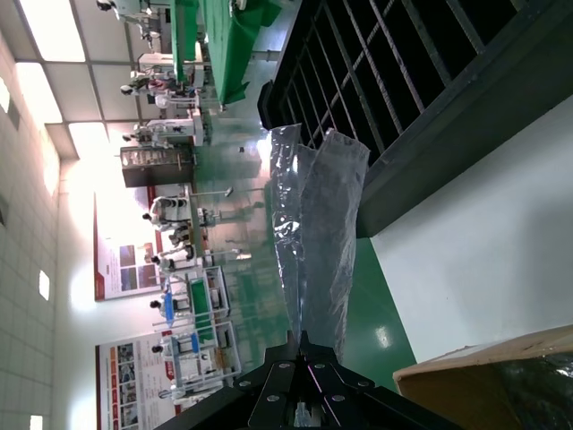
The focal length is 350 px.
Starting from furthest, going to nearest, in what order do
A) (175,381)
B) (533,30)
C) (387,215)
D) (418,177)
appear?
1. (175,381)
2. (387,215)
3. (418,177)
4. (533,30)

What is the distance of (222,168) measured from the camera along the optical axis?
18.345 ft

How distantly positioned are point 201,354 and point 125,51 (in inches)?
216.30

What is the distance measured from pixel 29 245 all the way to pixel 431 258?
272.81 inches

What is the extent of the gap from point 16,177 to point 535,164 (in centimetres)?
702.7

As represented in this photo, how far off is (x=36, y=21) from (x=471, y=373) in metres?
7.143

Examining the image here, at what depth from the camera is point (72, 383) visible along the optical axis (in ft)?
20.082

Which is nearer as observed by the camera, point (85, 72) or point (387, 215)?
point (387, 215)

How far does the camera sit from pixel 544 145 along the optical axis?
1.211 ft

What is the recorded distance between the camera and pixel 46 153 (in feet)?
22.374

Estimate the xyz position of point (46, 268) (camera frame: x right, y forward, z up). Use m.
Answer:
(-4.319, 6.311, -0.998)

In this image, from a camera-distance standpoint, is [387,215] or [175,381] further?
[175,381]

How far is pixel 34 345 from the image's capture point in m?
5.621

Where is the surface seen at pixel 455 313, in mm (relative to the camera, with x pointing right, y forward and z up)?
(247, 503, -144)

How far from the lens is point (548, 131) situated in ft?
1.193

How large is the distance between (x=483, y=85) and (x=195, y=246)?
4654mm

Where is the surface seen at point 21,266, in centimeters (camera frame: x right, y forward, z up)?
(-415.5, 548.8, -84.0)

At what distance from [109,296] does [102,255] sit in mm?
797

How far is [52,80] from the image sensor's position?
6199 millimetres

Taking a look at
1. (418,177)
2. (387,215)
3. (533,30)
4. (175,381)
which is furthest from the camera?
(175,381)

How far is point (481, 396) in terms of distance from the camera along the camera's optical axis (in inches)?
15.80

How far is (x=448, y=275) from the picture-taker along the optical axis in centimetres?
51.0

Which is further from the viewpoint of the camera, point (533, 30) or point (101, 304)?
point (101, 304)
